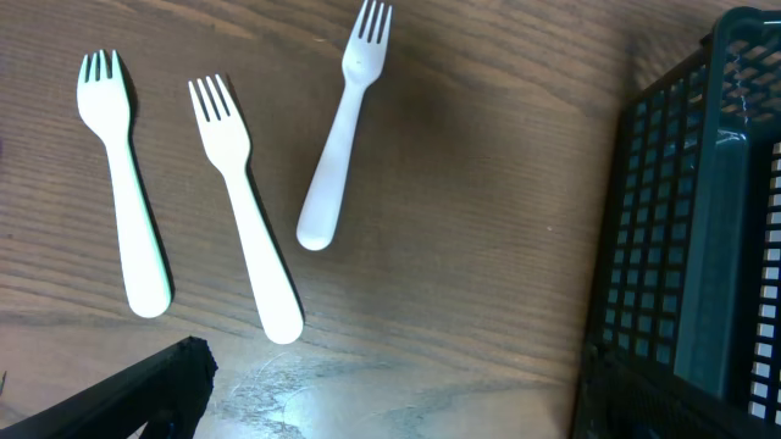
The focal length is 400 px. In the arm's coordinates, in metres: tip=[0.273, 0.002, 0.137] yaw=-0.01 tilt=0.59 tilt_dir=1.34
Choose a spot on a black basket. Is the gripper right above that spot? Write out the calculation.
Black basket: pixel (685, 317)
Spot straight below the gripper: (355, 304)
Error right in the picture ≈ 0.145 m
Error up in the picture ≈ 0.000 m
Picture right, in the arm's axes = (cos(yaw), sin(yaw)) = (cos(-0.01), sin(-0.01)) = (1.000, -0.010)
Picture up, in the arm's axes = (-sin(yaw), cos(yaw)) = (0.010, 1.000)
Move = error right × picture right + error up × picture up = 0.145 × (1.000, -0.010) + 0.000 × (0.010, 1.000) = (0.145, -0.001) m
Target = tip + move = (0.273, 0.002) + (0.145, -0.001) = (0.418, 0.001) m
Distance to move = √(0.145² + (-0.001)²) = 0.145 m
Lined up (within 0.02 m)? 0.145 ≥ 0.02, so no
